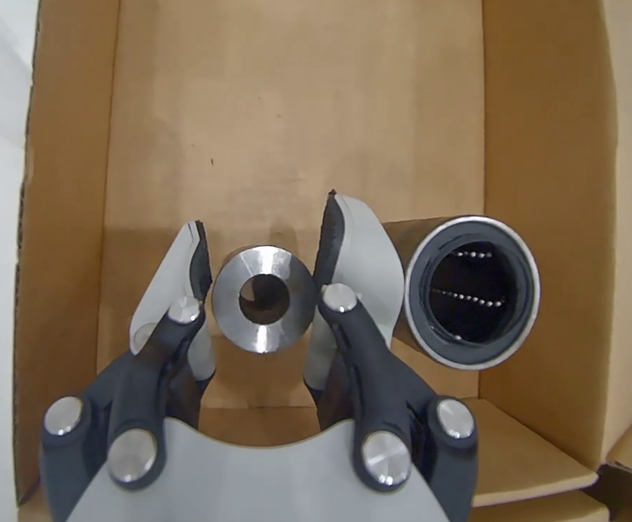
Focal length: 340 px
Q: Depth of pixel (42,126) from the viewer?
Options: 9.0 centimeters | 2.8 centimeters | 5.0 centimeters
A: 9.0 centimeters
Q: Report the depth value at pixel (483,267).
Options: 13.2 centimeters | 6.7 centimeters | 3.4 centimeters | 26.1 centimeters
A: 13.2 centimeters
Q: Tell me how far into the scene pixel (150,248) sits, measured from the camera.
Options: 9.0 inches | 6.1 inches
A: 6.1 inches
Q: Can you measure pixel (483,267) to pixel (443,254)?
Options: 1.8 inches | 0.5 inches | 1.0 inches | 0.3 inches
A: 1.0 inches
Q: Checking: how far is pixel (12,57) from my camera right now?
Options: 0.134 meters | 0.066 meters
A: 0.134 meters
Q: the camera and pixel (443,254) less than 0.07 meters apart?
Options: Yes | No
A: No
